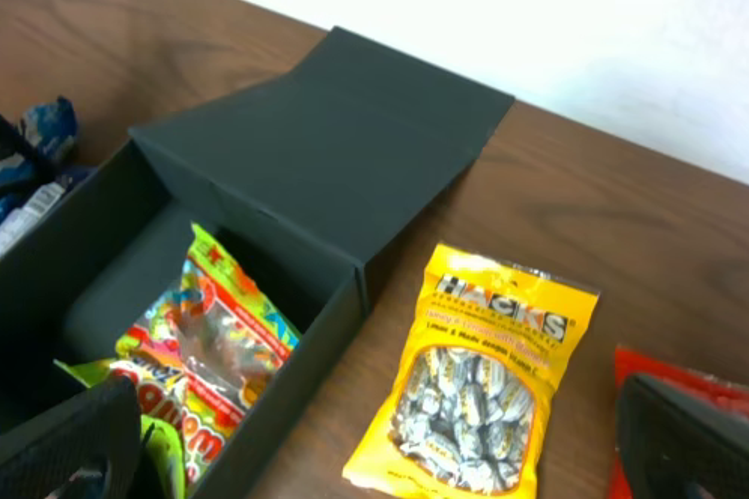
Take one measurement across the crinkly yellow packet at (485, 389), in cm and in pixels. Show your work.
Real size ≈ 9.5 cm
Edge pixels: (400, 363), (550, 410)
Apparent size = √((550 − 400)² + (410 − 363)²) = 157 px
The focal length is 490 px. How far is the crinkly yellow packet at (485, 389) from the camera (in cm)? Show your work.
Depth = focal length × real size ÷ apparent size = 490 × 9.5 ÷ 157 = 29.6 cm
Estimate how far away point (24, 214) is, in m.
0.379
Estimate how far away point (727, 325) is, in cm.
33.4
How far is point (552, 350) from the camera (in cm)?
31.5
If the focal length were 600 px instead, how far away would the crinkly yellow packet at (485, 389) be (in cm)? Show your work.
Depth = focal length × real size ÷ apparent size = 600 × 9.5 ÷ 157 = 36.3 cm
